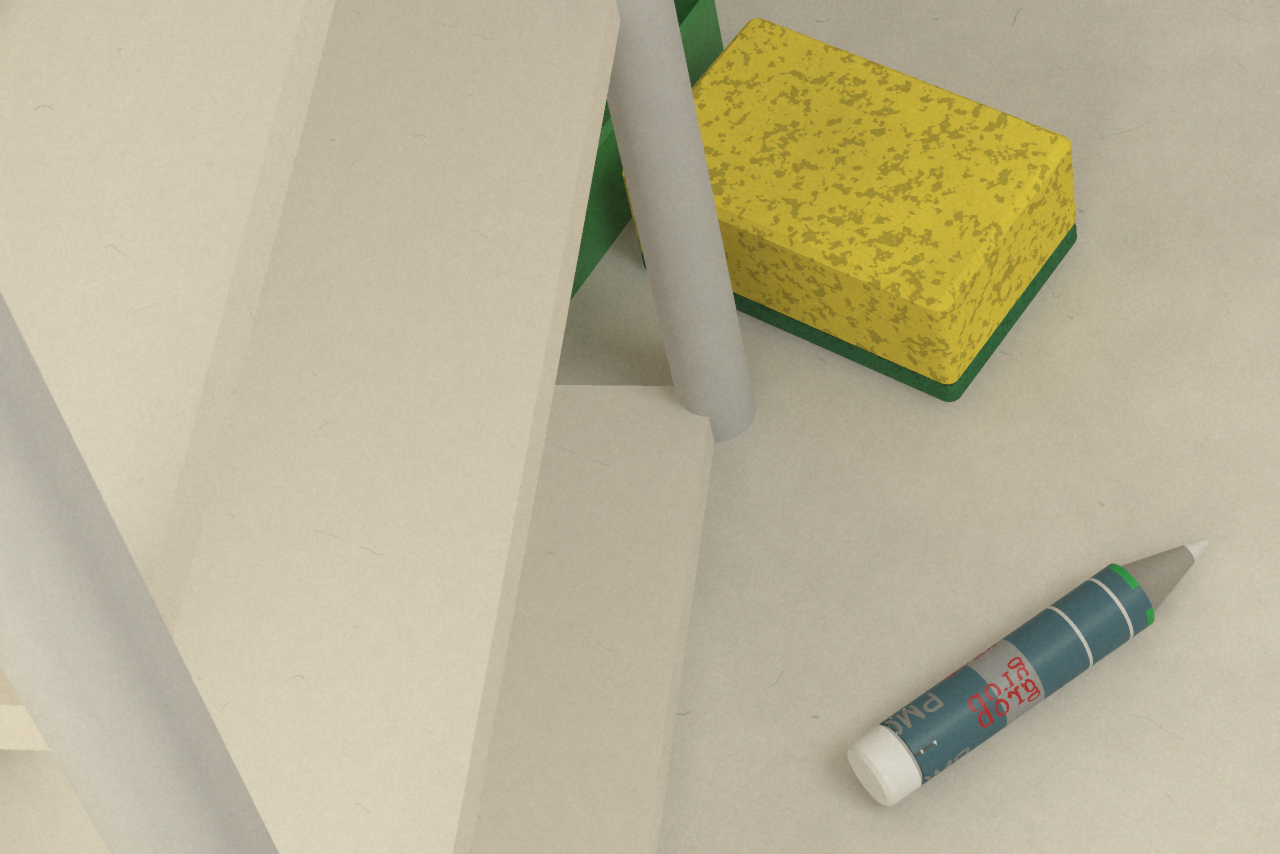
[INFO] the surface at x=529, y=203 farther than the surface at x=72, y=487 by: 271 mm.
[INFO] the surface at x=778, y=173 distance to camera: 743 mm.
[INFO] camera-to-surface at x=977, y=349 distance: 737 mm.
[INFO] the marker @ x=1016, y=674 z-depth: 675 mm.
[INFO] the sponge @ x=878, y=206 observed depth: 732 mm.
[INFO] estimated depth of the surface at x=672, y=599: 707 mm.
